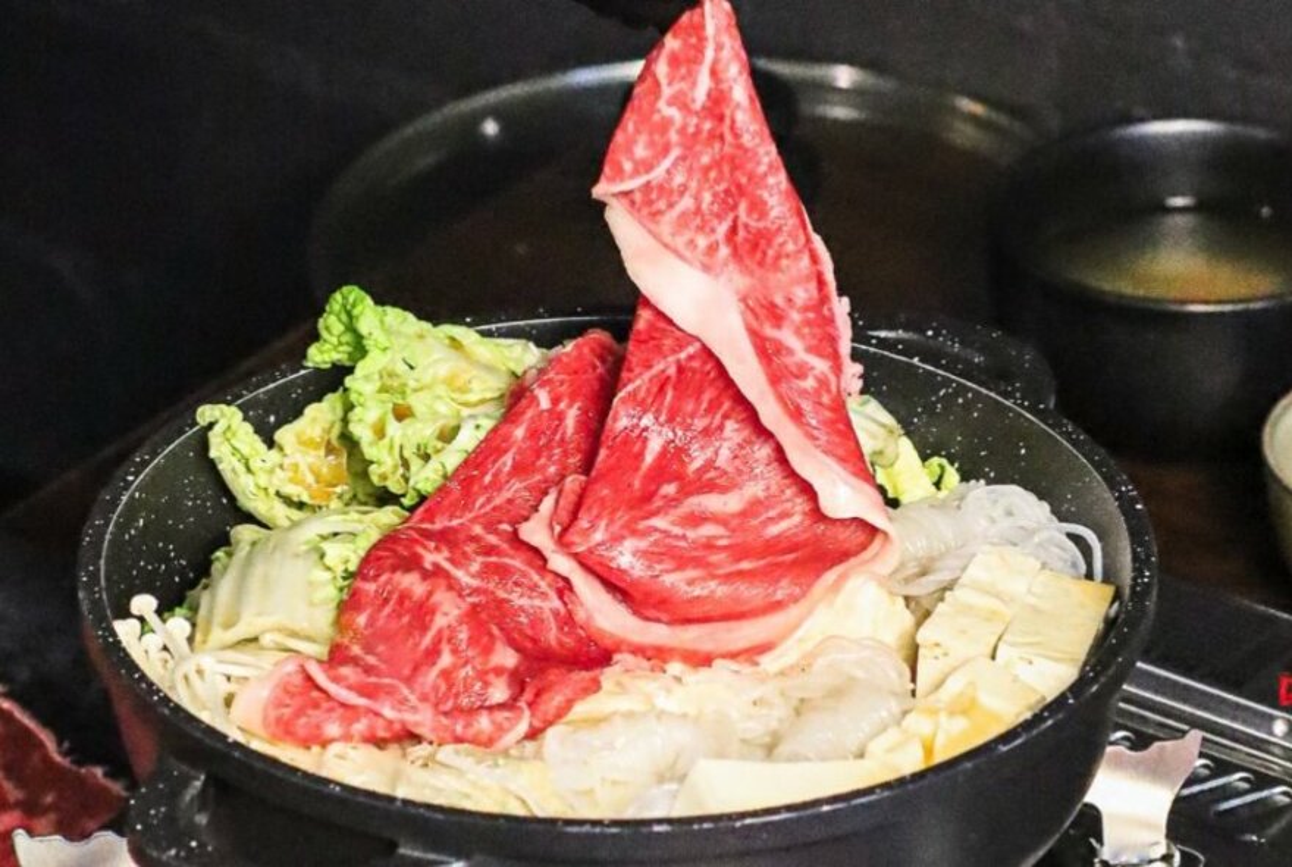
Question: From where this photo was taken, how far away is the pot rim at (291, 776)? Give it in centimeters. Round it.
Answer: Somewhere near 59 cm.

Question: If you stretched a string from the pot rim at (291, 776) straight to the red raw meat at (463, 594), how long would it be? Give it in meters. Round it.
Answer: Around 0.10 m.

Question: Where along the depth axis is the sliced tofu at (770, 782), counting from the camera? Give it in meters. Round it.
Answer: It's roughly 0.62 m from the lens.

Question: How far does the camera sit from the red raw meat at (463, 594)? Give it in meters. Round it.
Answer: It's about 0.68 m away.

